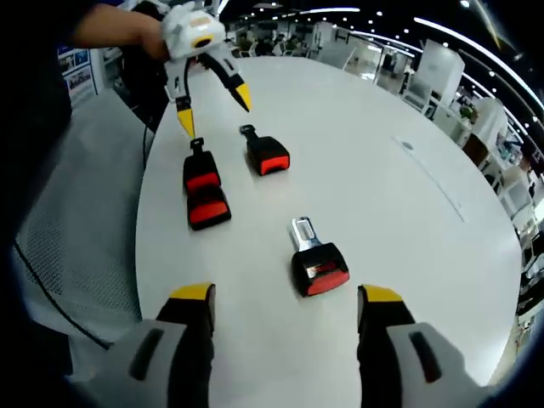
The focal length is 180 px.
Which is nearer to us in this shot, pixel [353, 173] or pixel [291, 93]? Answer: Pixel [353, 173]
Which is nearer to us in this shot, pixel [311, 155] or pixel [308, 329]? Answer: Pixel [308, 329]
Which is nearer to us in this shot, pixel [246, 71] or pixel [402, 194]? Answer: Pixel [402, 194]
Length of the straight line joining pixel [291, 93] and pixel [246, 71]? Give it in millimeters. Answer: 444mm
